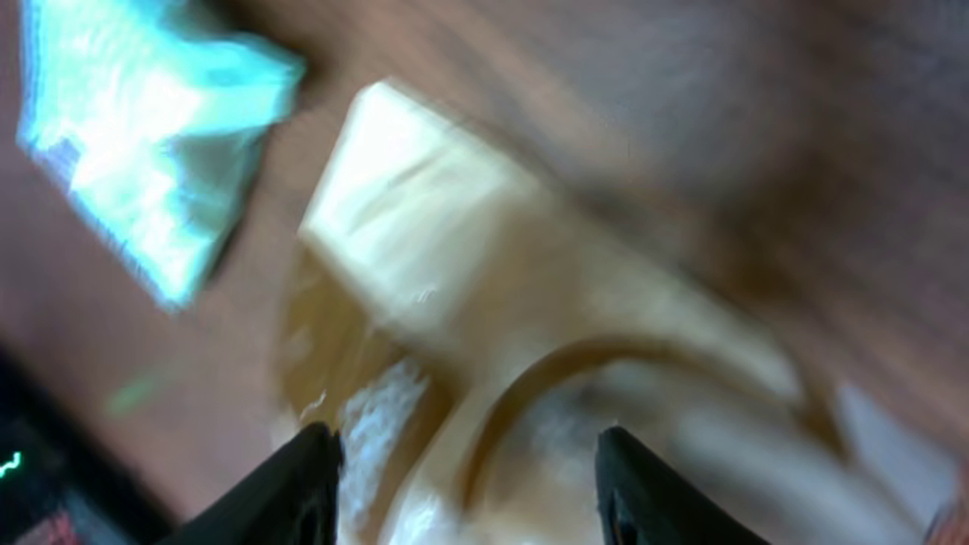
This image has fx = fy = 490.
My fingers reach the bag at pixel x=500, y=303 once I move 0.5 centimetres right, 1.5 centimetres up and 3.2 centimetres forward.
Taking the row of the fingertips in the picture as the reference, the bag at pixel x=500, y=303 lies above it.
